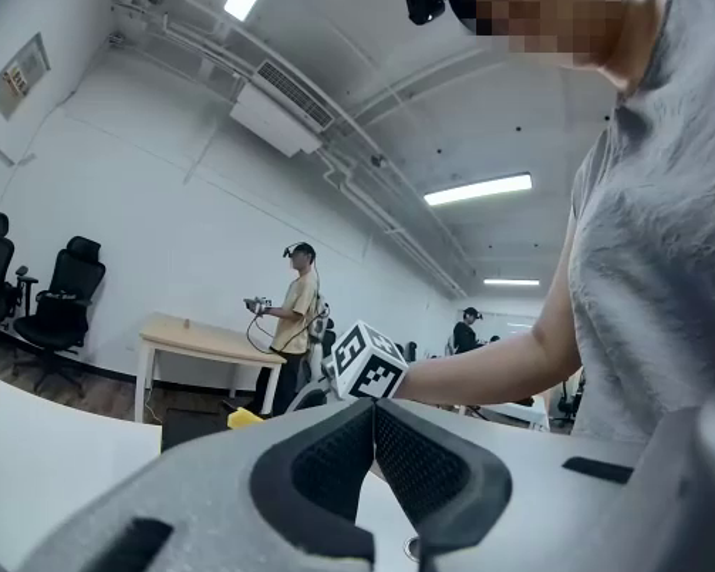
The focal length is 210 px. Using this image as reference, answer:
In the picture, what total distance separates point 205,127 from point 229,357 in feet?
7.251

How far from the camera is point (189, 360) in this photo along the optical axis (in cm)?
177.7

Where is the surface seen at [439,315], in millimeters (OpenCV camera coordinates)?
(2112, 743, 5234)

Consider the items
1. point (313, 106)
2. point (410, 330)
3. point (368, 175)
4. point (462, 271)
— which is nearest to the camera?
point (313, 106)

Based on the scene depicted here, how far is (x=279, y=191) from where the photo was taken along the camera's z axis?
235.2 centimetres

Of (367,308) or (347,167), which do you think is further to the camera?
(367,308)

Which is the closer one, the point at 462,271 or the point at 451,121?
the point at 451,121

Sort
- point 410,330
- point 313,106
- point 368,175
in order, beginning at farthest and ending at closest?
point 410,330, point 368,175, point 313,106

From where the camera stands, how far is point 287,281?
248.1cm

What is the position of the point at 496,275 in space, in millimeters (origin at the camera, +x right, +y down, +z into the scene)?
(3530, -302, 4843)

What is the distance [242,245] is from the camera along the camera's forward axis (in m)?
2.098

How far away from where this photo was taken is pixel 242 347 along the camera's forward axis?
147.9 cm

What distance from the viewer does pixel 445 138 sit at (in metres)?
2.203

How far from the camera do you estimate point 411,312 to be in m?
4.308

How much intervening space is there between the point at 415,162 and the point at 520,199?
67.49 inches

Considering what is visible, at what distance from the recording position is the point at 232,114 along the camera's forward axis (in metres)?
1.681

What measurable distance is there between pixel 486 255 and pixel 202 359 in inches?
218.89

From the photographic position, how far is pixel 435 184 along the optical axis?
303.3cm

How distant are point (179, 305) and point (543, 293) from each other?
641.7cm

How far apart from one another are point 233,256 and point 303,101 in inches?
63.14

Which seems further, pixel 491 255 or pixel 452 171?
pixel 491 255

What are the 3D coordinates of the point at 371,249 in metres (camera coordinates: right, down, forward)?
(0.228, -0.592, 3.464)

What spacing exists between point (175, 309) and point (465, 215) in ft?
14.099
